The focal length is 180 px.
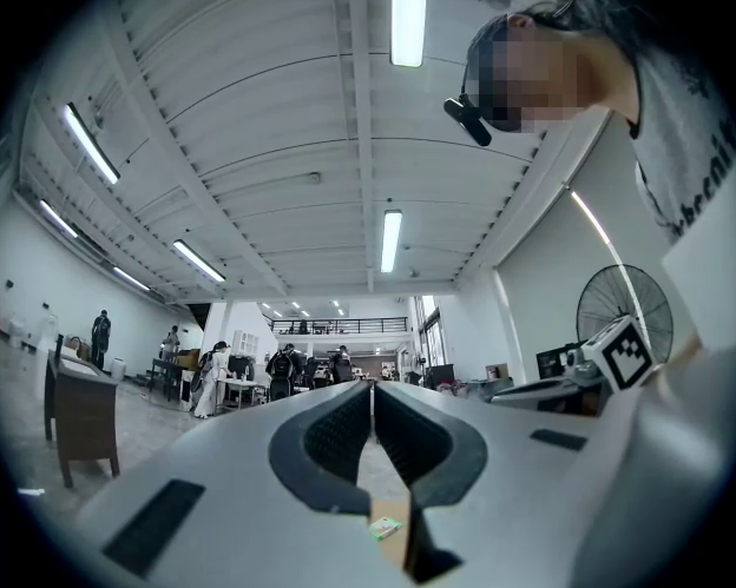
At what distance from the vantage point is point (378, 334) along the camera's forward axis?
6.305m

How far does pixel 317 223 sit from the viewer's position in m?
2.192

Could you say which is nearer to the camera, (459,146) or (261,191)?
(459,146)

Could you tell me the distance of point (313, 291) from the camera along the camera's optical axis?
12.249 feet

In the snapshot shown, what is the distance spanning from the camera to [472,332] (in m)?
3.123

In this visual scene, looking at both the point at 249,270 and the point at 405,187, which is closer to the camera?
the point at 405,187

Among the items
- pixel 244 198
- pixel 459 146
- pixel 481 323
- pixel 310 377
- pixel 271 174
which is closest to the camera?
pixel 459 146

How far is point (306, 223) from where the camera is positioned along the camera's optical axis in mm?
2176

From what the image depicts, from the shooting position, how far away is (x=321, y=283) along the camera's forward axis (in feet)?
12.120

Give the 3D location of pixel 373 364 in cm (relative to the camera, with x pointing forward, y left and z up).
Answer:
(662.0, -20.7, -277.2)

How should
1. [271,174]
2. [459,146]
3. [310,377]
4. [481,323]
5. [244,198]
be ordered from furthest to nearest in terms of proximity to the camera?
[310,377], [481,323], [244,198], [271,174], [459,146]

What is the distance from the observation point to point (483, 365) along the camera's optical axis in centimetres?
271.7

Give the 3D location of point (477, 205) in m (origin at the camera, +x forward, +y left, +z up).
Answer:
(1.920, -1.406, 1.141)

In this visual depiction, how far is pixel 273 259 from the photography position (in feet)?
9.340

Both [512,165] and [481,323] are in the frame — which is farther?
[481,323]

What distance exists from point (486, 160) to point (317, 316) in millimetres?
6373

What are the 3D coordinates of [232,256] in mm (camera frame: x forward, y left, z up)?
(2660, 2403, 669)

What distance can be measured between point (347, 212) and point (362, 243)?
61.0cm

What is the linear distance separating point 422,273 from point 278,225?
8.901ft

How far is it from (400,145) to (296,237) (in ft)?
5.928

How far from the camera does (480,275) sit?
9.251 ft

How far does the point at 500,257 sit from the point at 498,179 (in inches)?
49.11

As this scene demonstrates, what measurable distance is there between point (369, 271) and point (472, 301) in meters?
2.059
